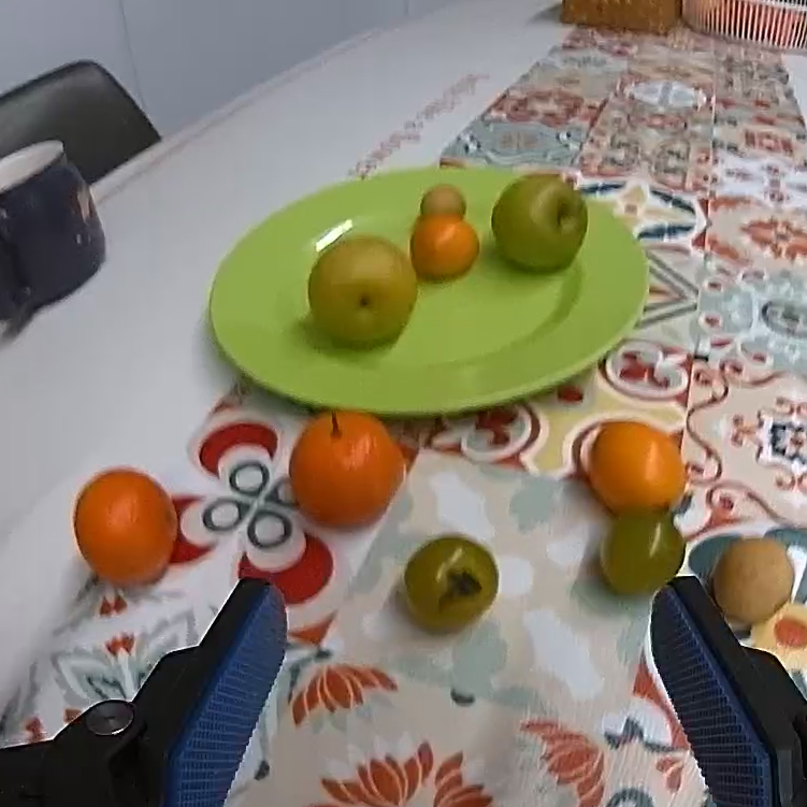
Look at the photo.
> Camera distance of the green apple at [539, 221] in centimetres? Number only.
31.9
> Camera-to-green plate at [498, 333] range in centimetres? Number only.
31.1
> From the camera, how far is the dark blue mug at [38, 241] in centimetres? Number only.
33.8
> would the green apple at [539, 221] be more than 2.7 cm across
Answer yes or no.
Yes.
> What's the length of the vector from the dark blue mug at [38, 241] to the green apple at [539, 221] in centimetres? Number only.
30.2
